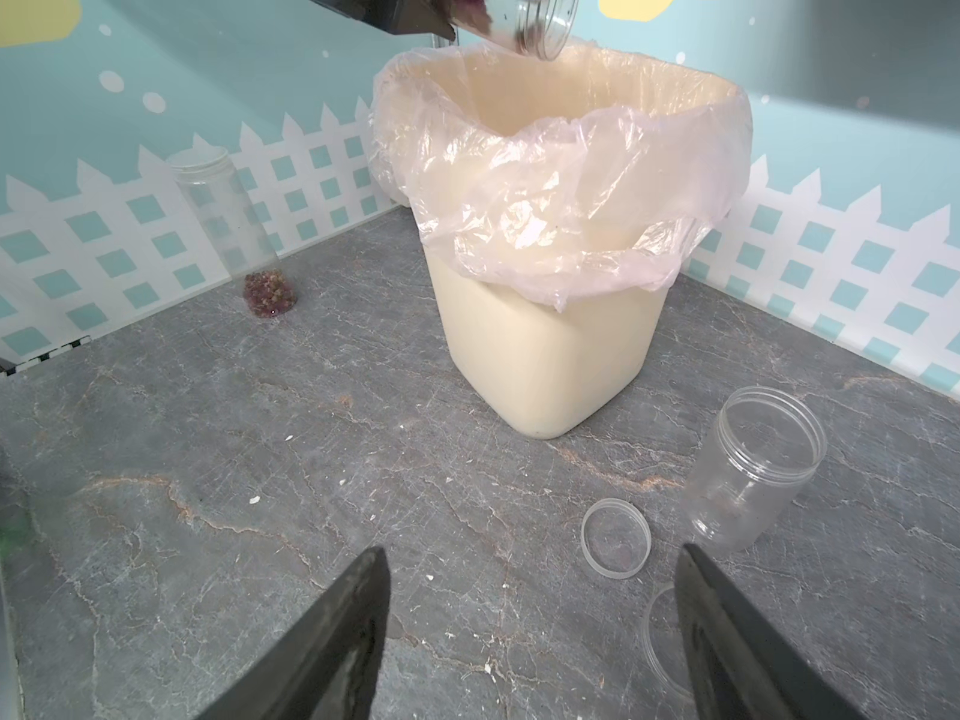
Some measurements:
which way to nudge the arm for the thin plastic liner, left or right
Right
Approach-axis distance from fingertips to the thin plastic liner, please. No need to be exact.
14 centimetres
